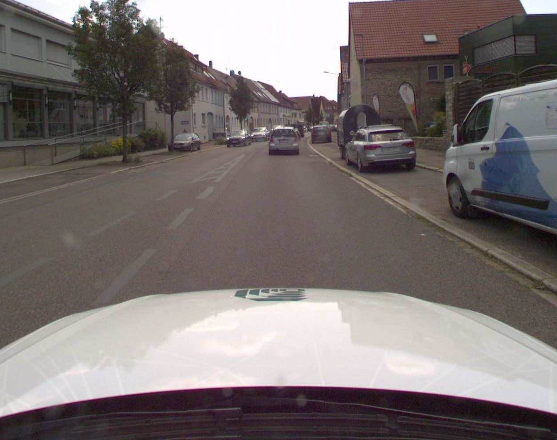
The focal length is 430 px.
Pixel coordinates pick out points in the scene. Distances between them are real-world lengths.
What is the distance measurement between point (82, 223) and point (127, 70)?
15.9m

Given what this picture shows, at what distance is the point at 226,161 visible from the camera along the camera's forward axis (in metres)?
19.8

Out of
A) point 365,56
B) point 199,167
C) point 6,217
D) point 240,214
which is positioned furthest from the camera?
point 365,56

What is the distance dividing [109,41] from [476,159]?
19.8 m

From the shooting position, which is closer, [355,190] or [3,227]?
[3,227]

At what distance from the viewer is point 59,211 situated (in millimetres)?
9032

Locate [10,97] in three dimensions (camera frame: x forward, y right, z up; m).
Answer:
(20.30, -13.48, 6.00)

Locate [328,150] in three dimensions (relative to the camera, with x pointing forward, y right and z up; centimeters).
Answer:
(2482, 292, 401)

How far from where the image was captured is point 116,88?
20918 mm

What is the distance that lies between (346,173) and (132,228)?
8150 mm

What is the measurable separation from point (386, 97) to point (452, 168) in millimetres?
31090

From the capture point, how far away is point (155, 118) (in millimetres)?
41903

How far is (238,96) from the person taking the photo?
52.5 metres

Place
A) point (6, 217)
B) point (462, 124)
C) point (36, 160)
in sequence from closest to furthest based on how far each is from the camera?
point (462, 124) < point (6, 217) < point (36, 160)

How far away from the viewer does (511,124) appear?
5337 millimetres

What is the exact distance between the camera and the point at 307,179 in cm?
1217

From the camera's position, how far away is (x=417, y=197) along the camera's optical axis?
8.88 m

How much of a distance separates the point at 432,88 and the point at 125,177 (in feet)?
94.4

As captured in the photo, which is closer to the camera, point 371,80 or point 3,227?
point 3,227

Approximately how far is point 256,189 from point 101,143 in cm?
1809

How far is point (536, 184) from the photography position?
4.97m

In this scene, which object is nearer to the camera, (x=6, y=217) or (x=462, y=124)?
(x=462, y=124)

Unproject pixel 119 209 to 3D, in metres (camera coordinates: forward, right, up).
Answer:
(8.76, -3.24, 0.23)
